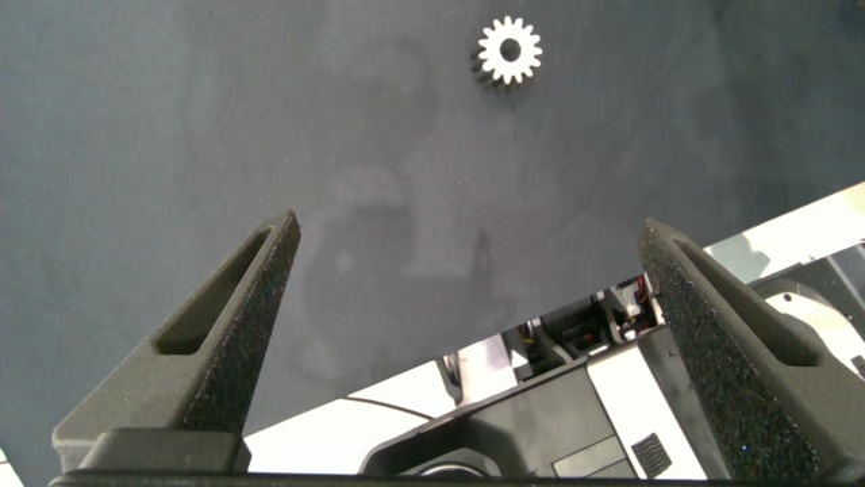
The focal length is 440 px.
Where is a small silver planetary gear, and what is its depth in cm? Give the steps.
Pixel: (508, 53)
Endpoints: (480, 50), (541, 50)
Span in the image = 541 - 480 = 61 px
True span: about 4.1 cm
Depth = focal length * true span / span in the image = 440 * 4.1 / 61 = 29.6 cm
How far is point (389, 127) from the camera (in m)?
0.304
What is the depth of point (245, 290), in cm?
9.2
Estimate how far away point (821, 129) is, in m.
0.355
